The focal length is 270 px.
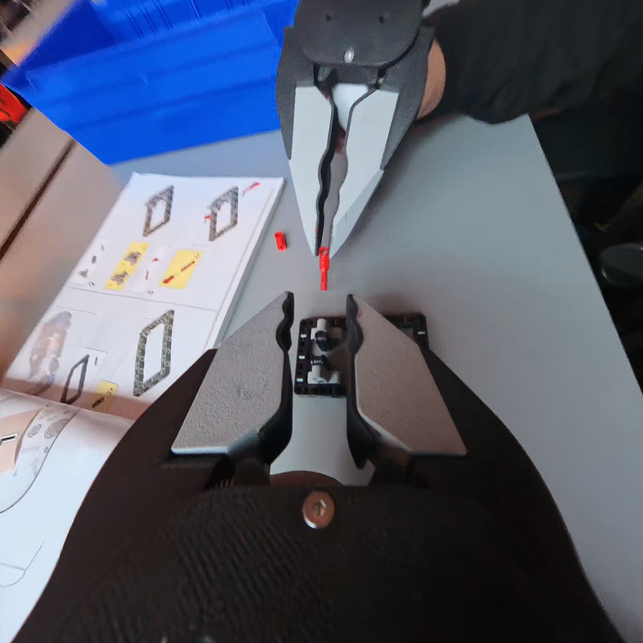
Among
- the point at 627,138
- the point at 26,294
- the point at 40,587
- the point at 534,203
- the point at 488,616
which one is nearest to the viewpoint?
the point at 488,616

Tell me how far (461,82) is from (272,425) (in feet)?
0.985

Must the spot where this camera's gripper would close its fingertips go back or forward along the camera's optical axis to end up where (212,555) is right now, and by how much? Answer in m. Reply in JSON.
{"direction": "back", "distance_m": 0.108}

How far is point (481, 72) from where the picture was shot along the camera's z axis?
0.219 metres

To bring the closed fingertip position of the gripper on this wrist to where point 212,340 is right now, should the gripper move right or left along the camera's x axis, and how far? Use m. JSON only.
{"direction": "left", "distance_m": 0.086}

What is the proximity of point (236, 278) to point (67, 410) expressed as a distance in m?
0.147

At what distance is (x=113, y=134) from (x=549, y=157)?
479 mm

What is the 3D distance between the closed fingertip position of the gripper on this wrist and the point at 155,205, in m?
0.259

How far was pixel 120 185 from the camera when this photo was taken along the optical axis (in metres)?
0.339

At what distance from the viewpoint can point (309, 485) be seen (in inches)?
6.28

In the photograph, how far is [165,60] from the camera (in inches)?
9.86

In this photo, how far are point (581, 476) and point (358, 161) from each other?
0.214 meters

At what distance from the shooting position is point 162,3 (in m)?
0.357

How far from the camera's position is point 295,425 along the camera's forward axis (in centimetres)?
17.9

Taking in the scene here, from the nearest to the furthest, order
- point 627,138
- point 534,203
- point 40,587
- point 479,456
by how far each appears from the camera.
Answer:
point 479,456, point 40,587, point 534,203, point 627,138

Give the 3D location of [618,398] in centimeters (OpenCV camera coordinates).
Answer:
(16.4, 4.2, 14.9)

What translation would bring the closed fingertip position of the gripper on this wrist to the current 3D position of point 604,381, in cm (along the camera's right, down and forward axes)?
(16.1, 4.9, 0.1)

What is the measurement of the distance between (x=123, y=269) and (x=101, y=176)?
19.0 centimetres

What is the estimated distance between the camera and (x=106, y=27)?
1.240ft

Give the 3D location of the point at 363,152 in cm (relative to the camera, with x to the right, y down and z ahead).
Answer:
(2.6, -10.5, 16.8)

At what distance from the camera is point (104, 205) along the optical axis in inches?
12.91

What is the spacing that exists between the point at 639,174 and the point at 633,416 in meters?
0.242

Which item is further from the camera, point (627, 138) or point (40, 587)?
point (627, 138)

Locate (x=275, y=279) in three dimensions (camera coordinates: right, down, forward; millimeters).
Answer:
(-39, -36, 230)

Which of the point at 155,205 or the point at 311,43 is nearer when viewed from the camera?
the point at 311,43

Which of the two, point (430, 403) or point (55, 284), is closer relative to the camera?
point (430, 403)

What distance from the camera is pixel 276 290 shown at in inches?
8.86
